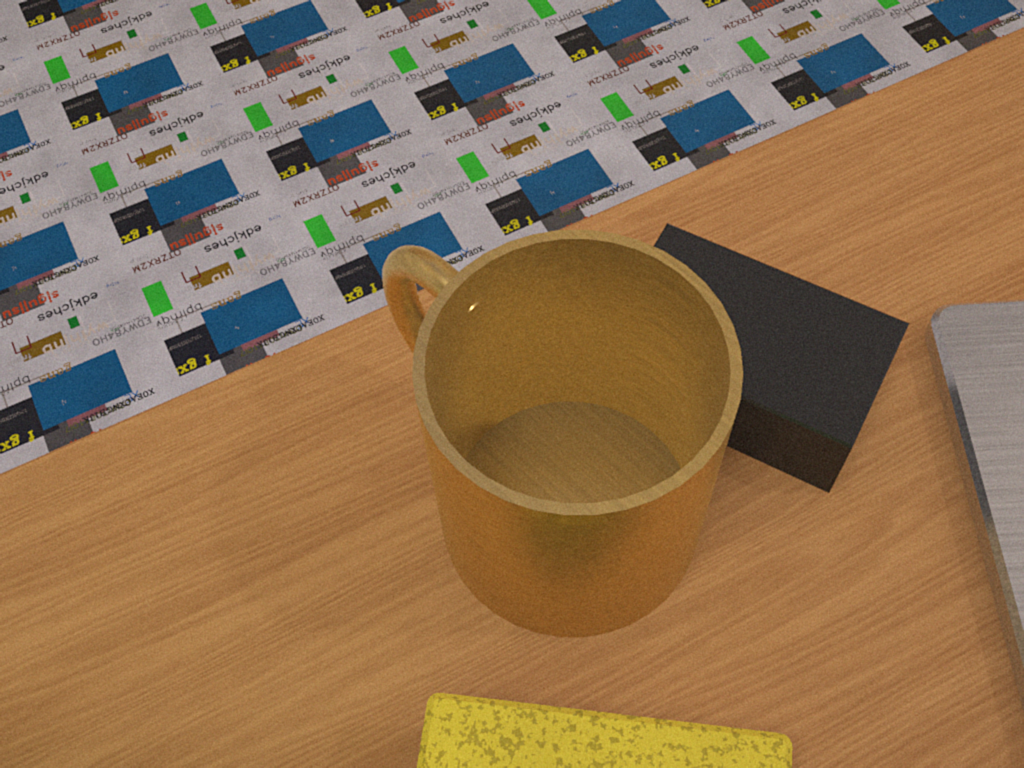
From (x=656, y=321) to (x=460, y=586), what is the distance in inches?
4.06

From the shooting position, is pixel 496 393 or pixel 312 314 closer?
pixel 496 393

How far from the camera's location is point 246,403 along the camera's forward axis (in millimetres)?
395

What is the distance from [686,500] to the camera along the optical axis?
28.7 centimetres

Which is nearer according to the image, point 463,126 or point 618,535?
point 618,535

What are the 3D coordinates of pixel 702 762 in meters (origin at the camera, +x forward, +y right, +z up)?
(0.295, 0.048, -0.095)

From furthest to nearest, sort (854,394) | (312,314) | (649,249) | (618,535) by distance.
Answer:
1. (312,314)
2. (854,394)
3. (649,249)
4. (618,535)

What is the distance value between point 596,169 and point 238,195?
0.377 meters

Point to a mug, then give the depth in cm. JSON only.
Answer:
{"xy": [569, 420], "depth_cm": 38.4}

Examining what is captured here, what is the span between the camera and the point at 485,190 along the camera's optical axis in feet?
4.017

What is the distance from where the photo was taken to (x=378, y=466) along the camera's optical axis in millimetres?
382

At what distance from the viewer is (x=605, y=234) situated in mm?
309

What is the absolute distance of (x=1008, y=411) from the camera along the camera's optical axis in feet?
1.221

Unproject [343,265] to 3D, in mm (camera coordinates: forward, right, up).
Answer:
(1183, -170, 120)

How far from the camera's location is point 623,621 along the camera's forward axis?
0.348 m

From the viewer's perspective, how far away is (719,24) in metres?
1.332

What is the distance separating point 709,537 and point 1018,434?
10.2 centimetres

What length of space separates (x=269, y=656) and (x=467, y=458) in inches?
3.40
